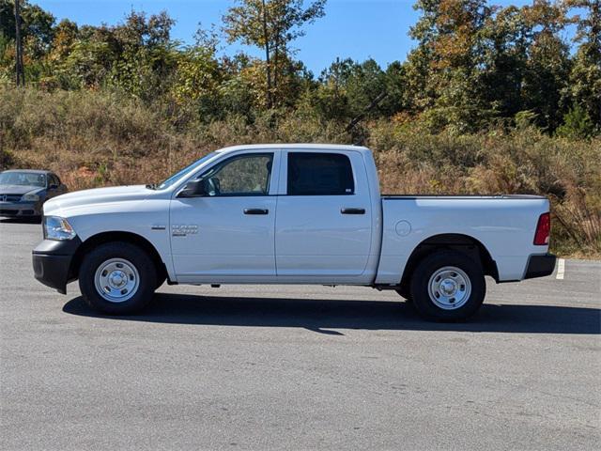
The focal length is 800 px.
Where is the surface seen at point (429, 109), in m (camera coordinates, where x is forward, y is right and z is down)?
(38.72, 6.28, -5.64)

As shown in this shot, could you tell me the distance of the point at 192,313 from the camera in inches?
369

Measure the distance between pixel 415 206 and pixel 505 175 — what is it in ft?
45.1

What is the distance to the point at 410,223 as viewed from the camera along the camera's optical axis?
29.6 feet

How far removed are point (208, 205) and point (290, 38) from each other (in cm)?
2569

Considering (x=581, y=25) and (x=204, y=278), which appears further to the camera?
(x=581, y=25)

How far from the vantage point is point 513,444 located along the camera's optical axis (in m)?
5.38

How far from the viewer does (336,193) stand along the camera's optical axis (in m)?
9.05

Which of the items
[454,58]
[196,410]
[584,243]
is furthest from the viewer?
[454,58]

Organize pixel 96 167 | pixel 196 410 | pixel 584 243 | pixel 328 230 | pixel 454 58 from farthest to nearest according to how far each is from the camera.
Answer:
pixel 454 58 → pixel 96 167 → pixel 584 243 → pixel 328 230 → pixel 196 410

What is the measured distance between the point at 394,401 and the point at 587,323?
4.21m

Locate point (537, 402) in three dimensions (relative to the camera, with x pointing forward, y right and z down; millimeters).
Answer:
(6328, 1886, 1408)

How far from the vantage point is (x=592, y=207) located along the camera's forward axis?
17625 mm

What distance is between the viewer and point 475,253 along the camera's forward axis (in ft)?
30.6

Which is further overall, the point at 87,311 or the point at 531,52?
the point at 531,52

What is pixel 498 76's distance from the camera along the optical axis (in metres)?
35.8

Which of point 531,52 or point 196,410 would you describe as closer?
point 196,410

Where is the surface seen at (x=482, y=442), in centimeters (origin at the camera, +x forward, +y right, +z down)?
(542, 124, 147)

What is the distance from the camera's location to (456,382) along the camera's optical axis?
22.3 feet

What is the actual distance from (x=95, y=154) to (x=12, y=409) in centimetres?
2511

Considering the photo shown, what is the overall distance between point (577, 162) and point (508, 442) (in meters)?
22.2

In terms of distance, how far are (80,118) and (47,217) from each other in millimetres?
24137

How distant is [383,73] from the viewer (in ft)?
167
